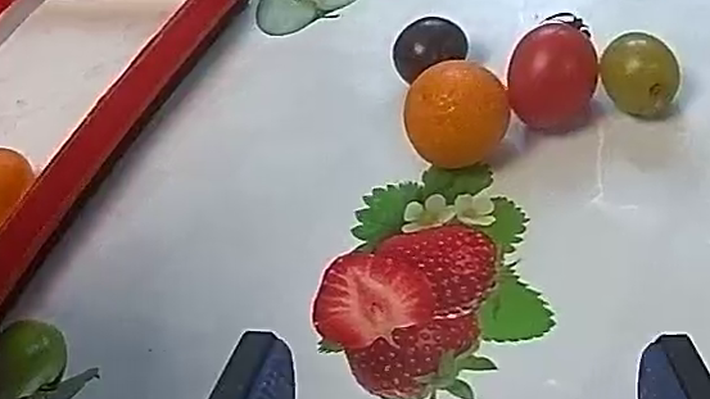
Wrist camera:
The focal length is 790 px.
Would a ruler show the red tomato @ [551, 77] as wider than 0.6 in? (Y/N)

Y

